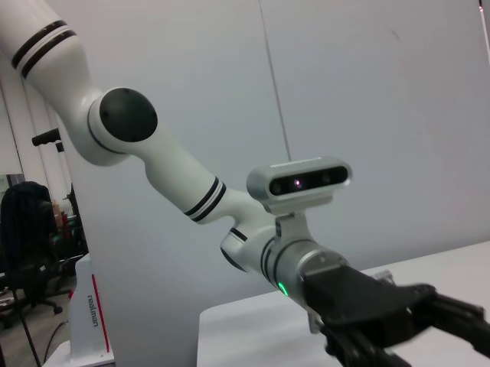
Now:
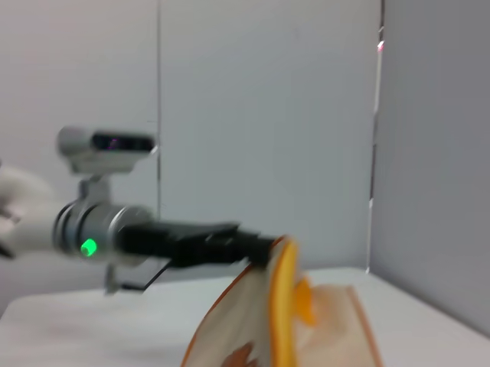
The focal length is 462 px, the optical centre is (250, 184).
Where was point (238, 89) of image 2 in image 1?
[351, 96]
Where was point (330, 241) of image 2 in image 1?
[473, 220]
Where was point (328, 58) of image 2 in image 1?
[433, 44]
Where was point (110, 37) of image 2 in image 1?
[233, 79]
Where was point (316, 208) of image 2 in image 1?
[452, 190]
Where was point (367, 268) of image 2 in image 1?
out of view
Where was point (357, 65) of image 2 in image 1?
[464, 43]
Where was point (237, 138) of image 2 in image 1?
[360, 140]
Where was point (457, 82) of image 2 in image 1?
out of view
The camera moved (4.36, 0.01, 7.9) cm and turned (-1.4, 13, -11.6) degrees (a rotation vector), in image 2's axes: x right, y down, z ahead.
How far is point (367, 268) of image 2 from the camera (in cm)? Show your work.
In image 1: out of view, so can't triangulate
Depth by eye ≈ 95.0 cm
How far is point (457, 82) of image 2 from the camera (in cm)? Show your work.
In image 1: out of view, so can't triangulate
Depth by eye ≈ 71.9 cm
